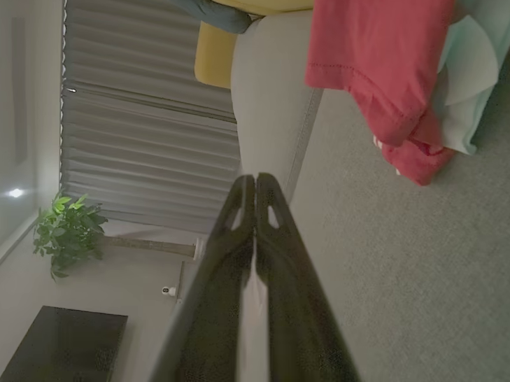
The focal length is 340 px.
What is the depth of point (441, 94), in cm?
16.3
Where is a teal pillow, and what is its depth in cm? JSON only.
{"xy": [215, 13], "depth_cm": 177.3}
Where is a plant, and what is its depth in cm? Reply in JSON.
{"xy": [66, 229], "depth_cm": 333.8}
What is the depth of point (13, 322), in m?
2.665
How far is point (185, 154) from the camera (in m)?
4.123
